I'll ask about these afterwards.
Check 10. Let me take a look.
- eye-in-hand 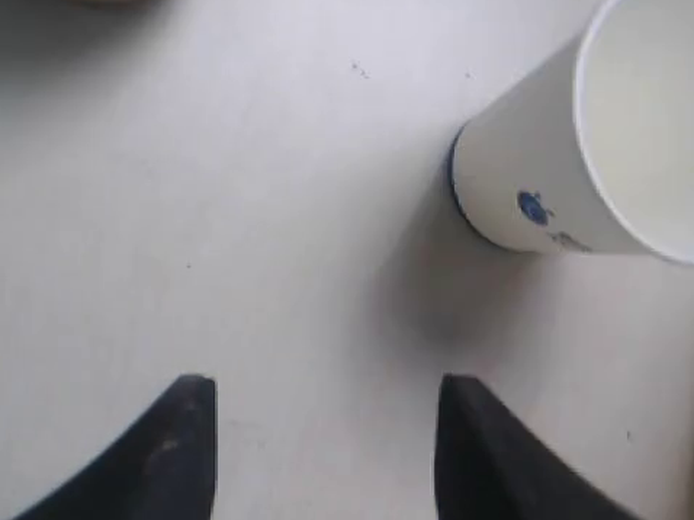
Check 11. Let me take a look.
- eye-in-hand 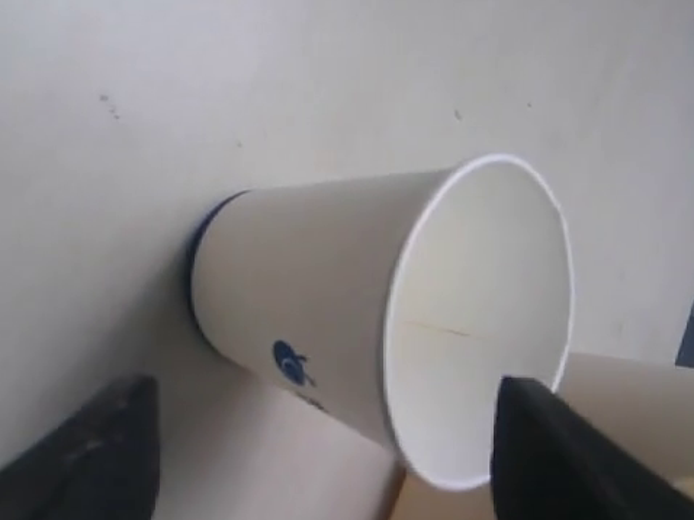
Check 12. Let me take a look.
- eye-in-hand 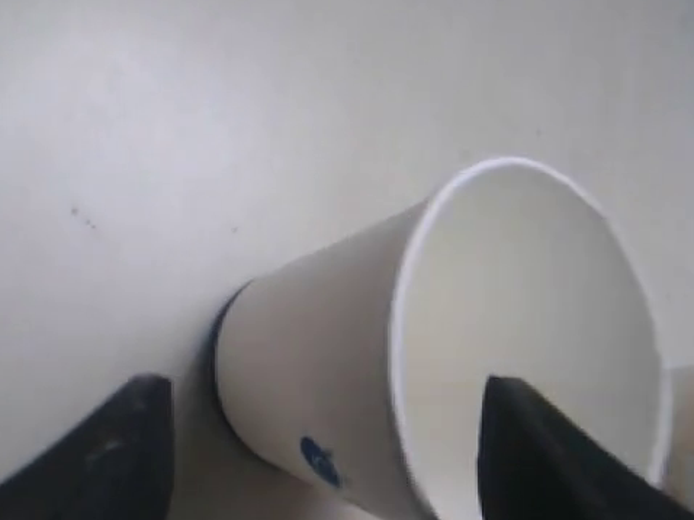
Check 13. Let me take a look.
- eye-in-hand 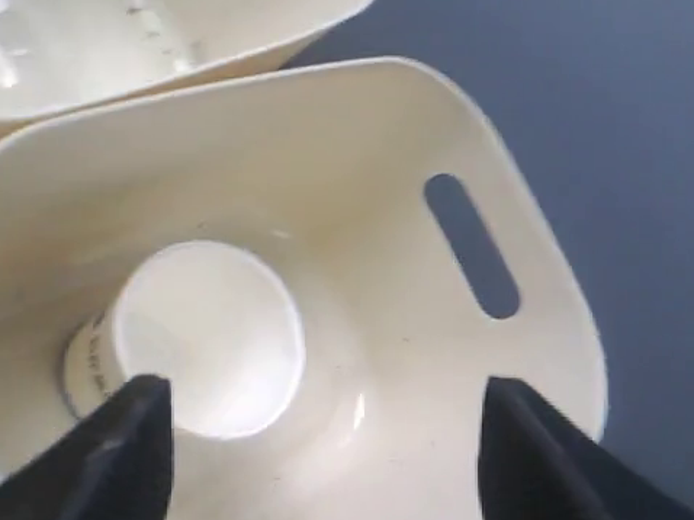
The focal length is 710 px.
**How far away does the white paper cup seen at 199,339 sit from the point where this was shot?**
Seen from the camera, the white paper cup seen at 199,339 lies at a depth of 24.9cm.

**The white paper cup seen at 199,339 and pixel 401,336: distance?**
Straight-line distance, the white paper cup seen at 199,339 to pixel 401,336: 15.7cm.

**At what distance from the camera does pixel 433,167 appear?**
The distance between the lens and pixel 433,167 is 33.7cm.

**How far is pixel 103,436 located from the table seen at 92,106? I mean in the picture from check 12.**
The segment joining pixel 103,436 and the table seen at 92,106 has a length of 11.4cm.

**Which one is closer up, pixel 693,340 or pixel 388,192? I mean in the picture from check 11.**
Comparing pixel 693,340 and pixel 388,192, the smaller distance from the camera belongs to pixel 388,192.

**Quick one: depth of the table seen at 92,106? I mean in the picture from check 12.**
The table seen at 92,106 sits 18.2cm from the camera.

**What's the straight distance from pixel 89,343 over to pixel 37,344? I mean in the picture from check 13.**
The distance of pixel 89,343 from pixel 37,344 is about 5.2cm.

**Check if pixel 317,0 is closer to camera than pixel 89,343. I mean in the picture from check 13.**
No

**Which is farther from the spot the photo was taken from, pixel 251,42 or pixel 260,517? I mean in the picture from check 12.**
From the camera's viewpoint, the farther of pixel 251,42 and pixel 260,517 is pixel 251,42.

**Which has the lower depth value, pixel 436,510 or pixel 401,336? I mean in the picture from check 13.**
Of pixel 436,510 and pixel 401,336, the camera is closer to pixel 436,510.

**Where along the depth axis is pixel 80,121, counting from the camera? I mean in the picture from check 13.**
The camera's distance to pixel 80,121 comes out to 19.1cm.

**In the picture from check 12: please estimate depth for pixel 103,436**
Looking through the camera, pixel 103,436 is about 9.3cm away.

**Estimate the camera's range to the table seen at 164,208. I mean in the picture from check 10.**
The photo places the table seen at 164,208 at a depth of 21.8cm.

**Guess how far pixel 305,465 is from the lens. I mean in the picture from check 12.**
Seen from the camera, pixel 305,465 lies at a depth of 14.6cm.

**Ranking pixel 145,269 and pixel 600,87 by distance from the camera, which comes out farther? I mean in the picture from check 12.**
When pixel 145,269 and pixel 600,87 are compared by camera distance, the farther is pixel 600,87.

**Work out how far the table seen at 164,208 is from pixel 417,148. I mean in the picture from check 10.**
distance from the table seen at 164,208 to pixel 417,148 is roughly 8.9cm

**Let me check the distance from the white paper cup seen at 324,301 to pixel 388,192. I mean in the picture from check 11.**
The direct distance between the white paper cup seen at 324,301 and pixel 388,192 works out to 2.8cm.

